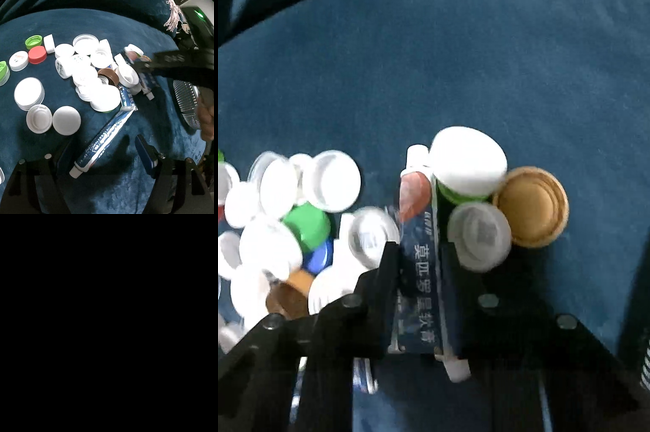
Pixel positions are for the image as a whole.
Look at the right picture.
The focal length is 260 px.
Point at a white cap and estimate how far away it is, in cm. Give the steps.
Position in the image: (469, 161)
Edges: (431, 144), (503, 179)
Size in the image = √((503 − 431)² + (179 − 144)²) = 80 px
True size ≈ 4.1 cm
Distance from the camera = focal length × true size ÷ size in the image = 260 × 4.1 ÷ 80 = 13.3 cm
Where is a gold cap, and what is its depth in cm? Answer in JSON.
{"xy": [532, 208], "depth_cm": 12.7}
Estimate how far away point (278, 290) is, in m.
0.12
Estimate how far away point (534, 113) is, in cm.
14.7
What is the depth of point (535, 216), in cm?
12.6
